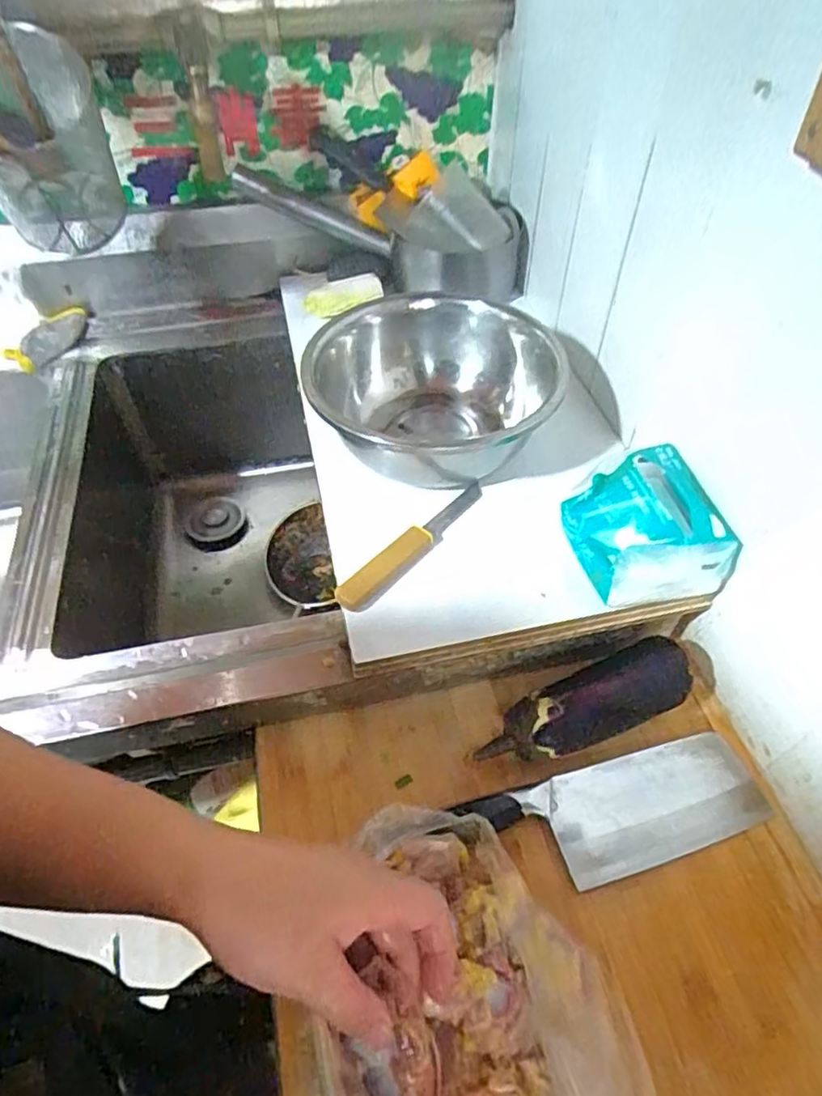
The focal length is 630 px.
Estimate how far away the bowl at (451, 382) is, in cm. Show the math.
Opposite edges: (301, 388), (567, 388)
Real size ≈ 25.7 cm
Apparent size = 567 − 301 = 266 px
Depth = focal length × real size ÷ apparent size = 630 × 25.7 ÷ 266 = 60.9 cm
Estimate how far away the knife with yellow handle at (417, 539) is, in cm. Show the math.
Opposite edges: (340, 606), (481, 490)
Real size ≈ 15.6 cm
Apparent size = √((481 − 340)² + (606 − 490)²) = 183 px
Depth = focal length × real size ÷ apparent size = 630 × 15.6 ÷ 183 = 53.7 cm
